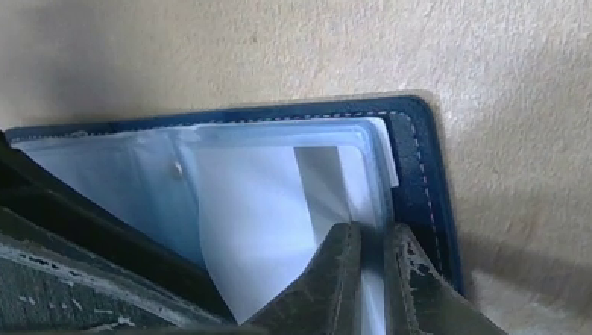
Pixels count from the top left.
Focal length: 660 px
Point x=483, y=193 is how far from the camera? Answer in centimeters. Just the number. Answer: 13.7
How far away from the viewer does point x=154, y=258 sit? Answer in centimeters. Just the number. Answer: 17.8
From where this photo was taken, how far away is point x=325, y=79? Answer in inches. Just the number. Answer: 5.9
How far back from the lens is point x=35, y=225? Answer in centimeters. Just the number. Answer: 15.6
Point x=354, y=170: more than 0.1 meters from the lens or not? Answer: Yes
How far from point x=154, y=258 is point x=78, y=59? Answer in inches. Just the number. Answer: 2.6
